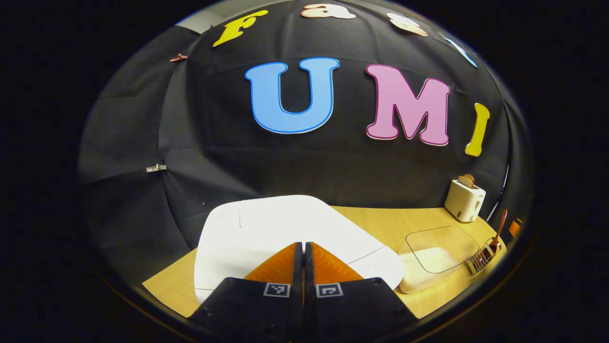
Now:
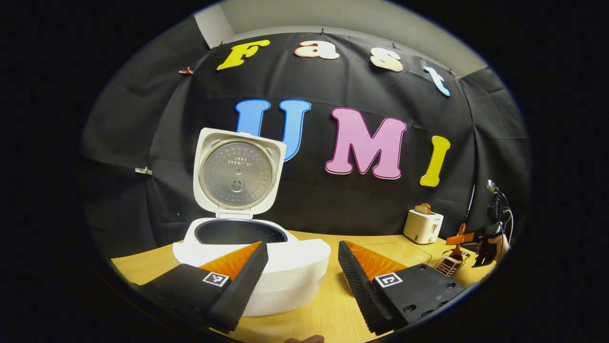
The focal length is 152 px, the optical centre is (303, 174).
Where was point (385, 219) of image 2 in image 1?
[428, 189]
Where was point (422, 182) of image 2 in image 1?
[467, 150]
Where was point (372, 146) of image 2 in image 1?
[418, 107]
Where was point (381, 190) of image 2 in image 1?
[427, 158]
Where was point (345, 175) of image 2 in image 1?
[389, 141]
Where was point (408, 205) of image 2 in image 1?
[451, 174]
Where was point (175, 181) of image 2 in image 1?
[193, 168]
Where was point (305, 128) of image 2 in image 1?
[337, 87]
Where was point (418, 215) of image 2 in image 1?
[462, 187]
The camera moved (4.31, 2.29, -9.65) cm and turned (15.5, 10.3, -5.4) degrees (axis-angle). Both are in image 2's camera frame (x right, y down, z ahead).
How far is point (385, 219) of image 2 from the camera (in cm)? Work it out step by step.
Same point in image 1: (428, 189)
Lens distortion: too large to triangulate
Depth ~ 62.8 cm
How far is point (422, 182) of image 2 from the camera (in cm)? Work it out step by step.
Same point in image 1: (467, 150)
Lens distortion: too large to triangulate
Depth ~ 56.9 cm
